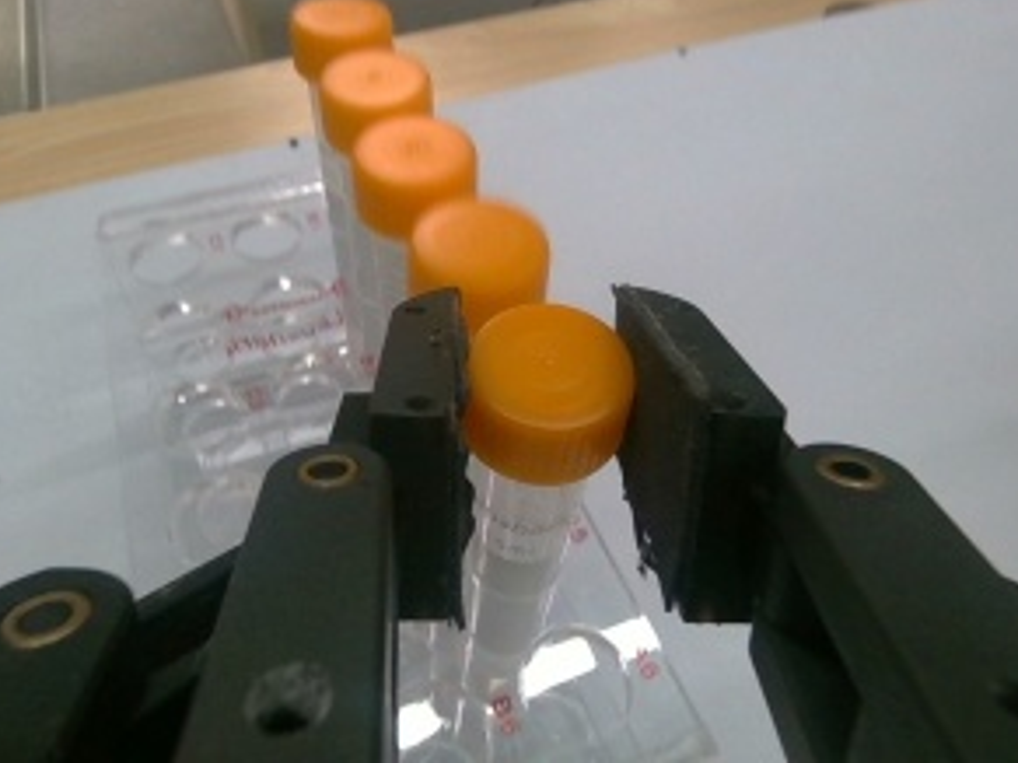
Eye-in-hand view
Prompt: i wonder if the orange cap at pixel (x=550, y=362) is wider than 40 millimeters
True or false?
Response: False.

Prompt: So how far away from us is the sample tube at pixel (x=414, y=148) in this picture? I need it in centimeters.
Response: 12.4 centimeters or so.

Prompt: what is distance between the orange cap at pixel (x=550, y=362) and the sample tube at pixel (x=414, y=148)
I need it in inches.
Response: Around 2.1 inches, point to point.

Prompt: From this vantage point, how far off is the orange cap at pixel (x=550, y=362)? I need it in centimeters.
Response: 8.8 centimeters.

